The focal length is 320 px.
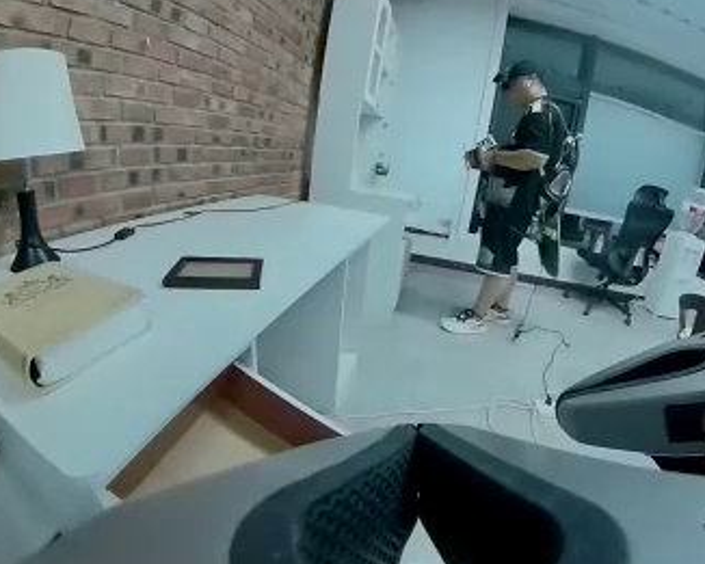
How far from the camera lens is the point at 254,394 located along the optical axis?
0.555 meters

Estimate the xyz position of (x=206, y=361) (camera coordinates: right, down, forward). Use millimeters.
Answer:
(-160, 87, 346)

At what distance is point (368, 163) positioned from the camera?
88.36 inches

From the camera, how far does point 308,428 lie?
55.1 cm

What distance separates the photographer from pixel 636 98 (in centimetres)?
219.5

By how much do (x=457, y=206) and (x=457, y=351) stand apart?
153.5cm

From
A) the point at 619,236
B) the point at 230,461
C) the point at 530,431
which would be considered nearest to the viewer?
the point at 230,461

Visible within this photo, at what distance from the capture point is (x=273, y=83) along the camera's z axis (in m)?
1.301

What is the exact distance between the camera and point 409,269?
2817 mm

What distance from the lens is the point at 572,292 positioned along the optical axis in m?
2.665

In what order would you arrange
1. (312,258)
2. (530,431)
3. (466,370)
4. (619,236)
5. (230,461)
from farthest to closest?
(619,236), (466,370), (530,431), (312,258), (230,461)

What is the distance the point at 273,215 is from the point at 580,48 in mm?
3325

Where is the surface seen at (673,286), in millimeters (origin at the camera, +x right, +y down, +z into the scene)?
(2931, 70, 2152)

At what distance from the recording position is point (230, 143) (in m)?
1.159

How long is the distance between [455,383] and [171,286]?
1300mm

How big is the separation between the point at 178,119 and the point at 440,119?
7.423 feet

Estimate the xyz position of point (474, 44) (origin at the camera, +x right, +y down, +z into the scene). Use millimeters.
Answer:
(974, -2036, 2253)

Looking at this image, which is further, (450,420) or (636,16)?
(636,16)

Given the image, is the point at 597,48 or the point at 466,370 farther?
the point at 597,48

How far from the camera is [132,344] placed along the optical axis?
34.8cm

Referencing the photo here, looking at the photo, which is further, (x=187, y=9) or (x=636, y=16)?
(x=636, y=16)

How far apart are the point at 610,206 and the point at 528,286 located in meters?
1.258

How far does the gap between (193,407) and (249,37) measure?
124.7cm
